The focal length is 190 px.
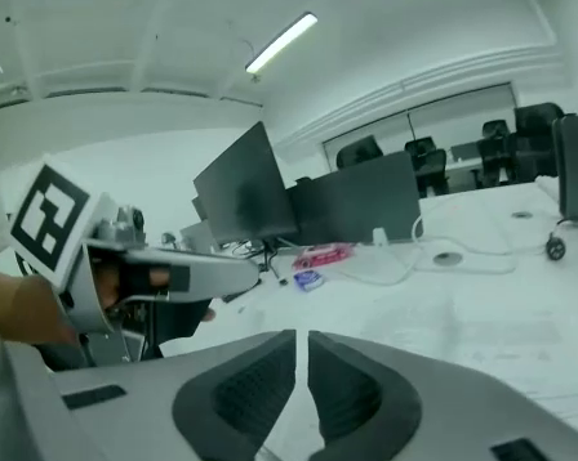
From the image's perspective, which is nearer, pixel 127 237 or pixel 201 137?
pixel 127 237

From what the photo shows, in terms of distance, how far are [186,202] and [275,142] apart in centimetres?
217.9

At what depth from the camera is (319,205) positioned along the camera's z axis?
65.1cm

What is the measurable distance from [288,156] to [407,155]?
4110 mm

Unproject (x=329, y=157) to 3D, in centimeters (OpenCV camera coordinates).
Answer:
(85.8, -156.9, 399.5)

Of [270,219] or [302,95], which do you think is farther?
[302,95]

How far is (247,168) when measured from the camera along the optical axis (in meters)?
0.638

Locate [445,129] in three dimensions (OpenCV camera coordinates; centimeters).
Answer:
(253.4, -169.1, 244.1)

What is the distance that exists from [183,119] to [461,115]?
14.839 feet

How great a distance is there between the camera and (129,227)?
0.133m

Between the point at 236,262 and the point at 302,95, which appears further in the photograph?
the point at 302,95

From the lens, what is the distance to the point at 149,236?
2.336m

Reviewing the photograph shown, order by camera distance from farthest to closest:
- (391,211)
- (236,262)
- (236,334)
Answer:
(391,211), (236,334), (236,262)

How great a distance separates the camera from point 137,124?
235.4cm

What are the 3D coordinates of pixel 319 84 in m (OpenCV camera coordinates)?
(0.521, -2.699, 3.095)

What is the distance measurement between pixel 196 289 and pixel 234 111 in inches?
169.83

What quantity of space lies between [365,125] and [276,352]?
4052 millimetres

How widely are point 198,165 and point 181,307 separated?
129.36 inches

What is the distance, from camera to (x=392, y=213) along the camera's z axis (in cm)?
49.9

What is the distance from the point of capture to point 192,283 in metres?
0.128

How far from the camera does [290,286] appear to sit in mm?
507

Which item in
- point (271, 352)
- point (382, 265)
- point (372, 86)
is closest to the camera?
point (271, 352)

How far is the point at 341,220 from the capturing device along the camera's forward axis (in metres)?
0.617
